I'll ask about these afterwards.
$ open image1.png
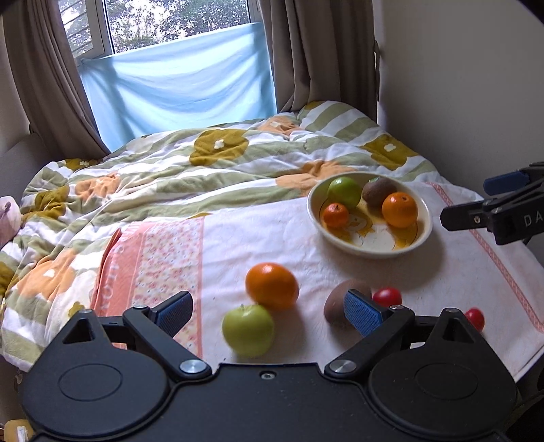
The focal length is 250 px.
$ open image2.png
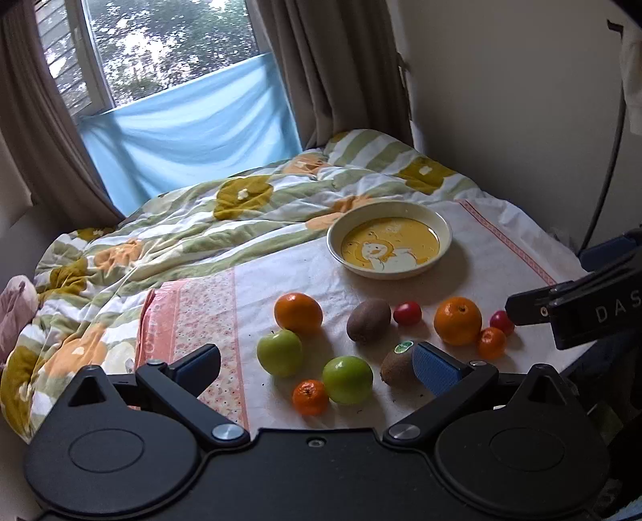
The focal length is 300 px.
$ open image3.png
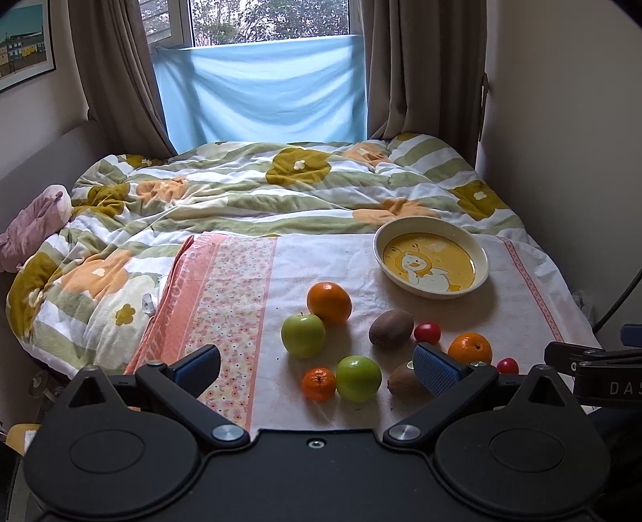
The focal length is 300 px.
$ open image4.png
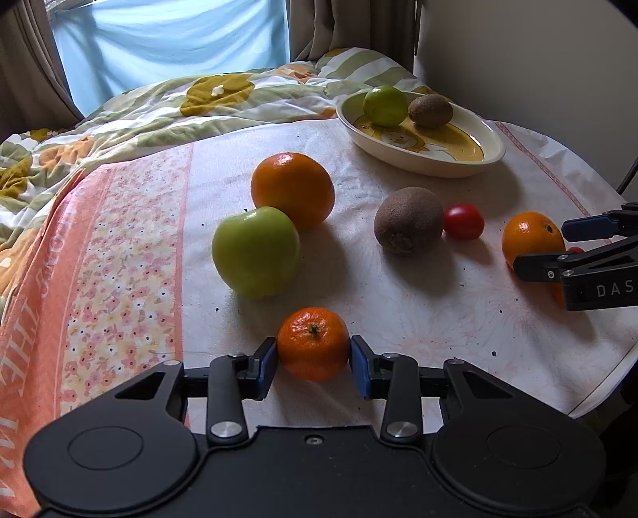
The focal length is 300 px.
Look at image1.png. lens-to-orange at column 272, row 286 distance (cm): 26.3
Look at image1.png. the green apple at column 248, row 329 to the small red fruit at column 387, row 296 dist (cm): 15.9
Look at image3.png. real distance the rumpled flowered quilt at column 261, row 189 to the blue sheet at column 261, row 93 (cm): 76.4
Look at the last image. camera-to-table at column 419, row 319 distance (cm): 18.2
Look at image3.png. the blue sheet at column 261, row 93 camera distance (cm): 139.1
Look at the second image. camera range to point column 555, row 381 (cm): 6.9
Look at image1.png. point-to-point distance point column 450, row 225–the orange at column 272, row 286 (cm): 18.1
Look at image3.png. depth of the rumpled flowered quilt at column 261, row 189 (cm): 106.4
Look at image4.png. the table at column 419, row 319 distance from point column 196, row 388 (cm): 14.1
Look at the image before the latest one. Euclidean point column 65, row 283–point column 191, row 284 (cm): 58.8
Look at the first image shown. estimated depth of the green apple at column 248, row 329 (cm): 23.3
